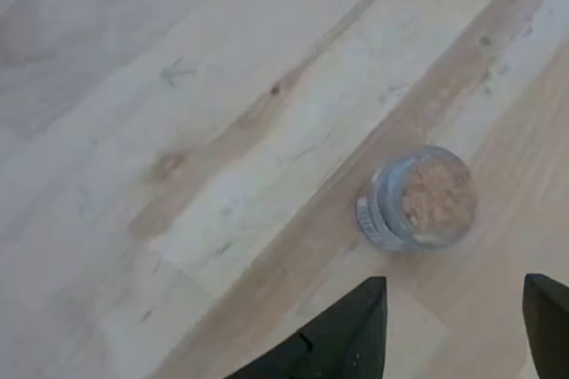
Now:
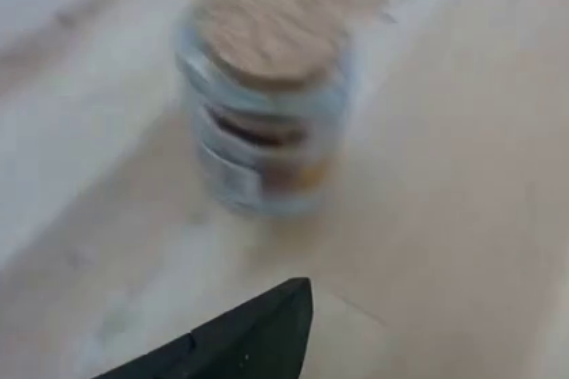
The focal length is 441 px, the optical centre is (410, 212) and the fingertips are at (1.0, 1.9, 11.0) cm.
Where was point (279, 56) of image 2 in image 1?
[441, 221]
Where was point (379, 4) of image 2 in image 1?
[484, 79]
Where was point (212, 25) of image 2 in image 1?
[410, 200]
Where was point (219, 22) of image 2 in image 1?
[414, 199]
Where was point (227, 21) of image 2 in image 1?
[418, 198]
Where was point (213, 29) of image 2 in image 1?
[410, 202]
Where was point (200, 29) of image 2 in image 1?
[403, 202]
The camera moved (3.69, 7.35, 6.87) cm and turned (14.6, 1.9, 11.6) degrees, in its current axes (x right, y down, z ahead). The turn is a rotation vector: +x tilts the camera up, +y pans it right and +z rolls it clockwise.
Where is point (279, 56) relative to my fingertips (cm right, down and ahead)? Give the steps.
In image 1: (441, 221)
Lens distortion: small
Without the rotation = (441, 221) rotated by (-14.6, -1.9, -11.6) degrees = (440, 330)
Shift in y = 330 - 56 = 274 px
Pixels from centre = 330 - 212 = 118 px
Depth = (focal length * move down - pixels from centre * move ahead) / shift = (441 * 7.35 - 118 * 6.87) / 274 = (3241.35 - 810.66) / 274 = 2430.69 / 274 = 8.9 cm
Right of the camera = (x - centre x) * depth / focal length = (279 - 410) * 8.9 / 441 = -2.6 cm
Down from the camera = (y - centre y) * depth / focal length = (56 - 212) * 8.9 / 441 = -3.1 cm
Offset = (right, down, depth) - fingertips = (-2.6, -3.1, 8.9) - (1.0, 1.9, 11.0) = (-3.6, -5.0, -2.1) cm
Between the fingers? no
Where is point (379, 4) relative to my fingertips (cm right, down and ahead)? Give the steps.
In image 1: (484, 79)
Lens distortion: small
Without the rotation = (484, 79) rotated by (-14.6, -1.9, -11.6) degrees = (450, 185)
Shift in y = 185 - 4 = 181 px
Pixels from centre = 185 - 212 = -27 px
Depth = (focal length * move down - pixels from centre * move ahead) / shift = (441 * 7.35 - (-27) * 6.87) / 181 = (3241.35 - (-185.49)) / 181 = 3426.84 / 181 = 18.9 cm
Right of the camera = (x - centre x) * depth / focal length = (379 - 410) * 18.9 / 441 = -1.3 cm
Down from the camera = (y - centre y) * depth / focal length = (4 - 212) * 18.9 / 441 = -8.9 cm
Offset = (right, down, depth) - fingertips = (-1.3, -8.9, 18.9) - (1.0, 1.9, 11.0) = (-2.3, -10.8, 7.9) cm
Between the fingers? no
